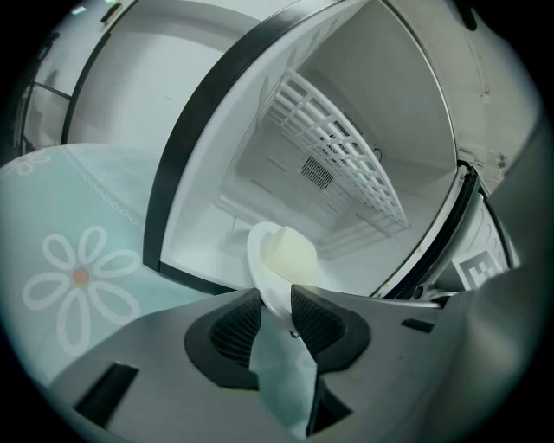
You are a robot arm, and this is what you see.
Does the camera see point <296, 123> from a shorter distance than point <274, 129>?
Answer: Yes
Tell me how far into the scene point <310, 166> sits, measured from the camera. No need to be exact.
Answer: 291mm
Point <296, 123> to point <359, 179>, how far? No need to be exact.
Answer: 151mm
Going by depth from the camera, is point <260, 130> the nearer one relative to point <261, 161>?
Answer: Yes
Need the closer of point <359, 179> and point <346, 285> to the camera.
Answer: Point <359, 179>
